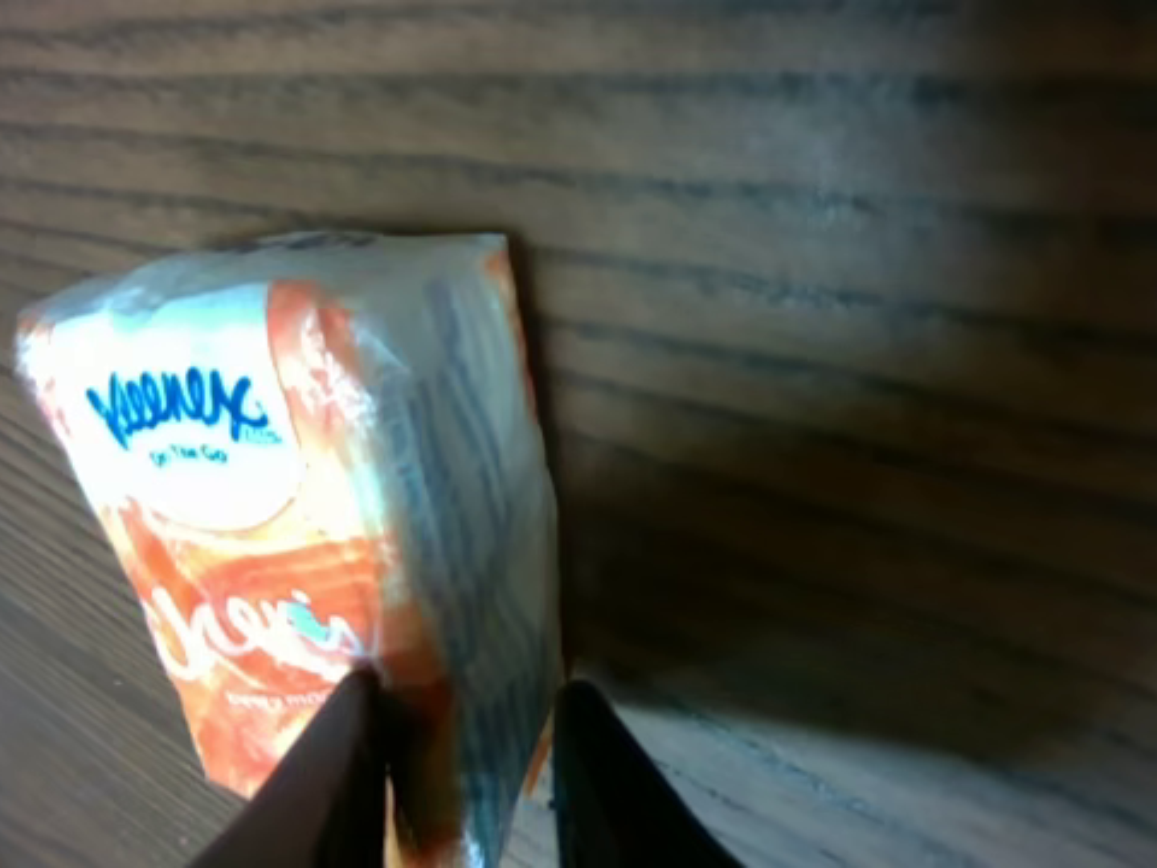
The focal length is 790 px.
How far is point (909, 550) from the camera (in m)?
0.074
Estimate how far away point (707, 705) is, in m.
0.093
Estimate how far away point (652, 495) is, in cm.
8.6
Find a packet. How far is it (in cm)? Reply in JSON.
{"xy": [275, 382], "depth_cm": 7.3}
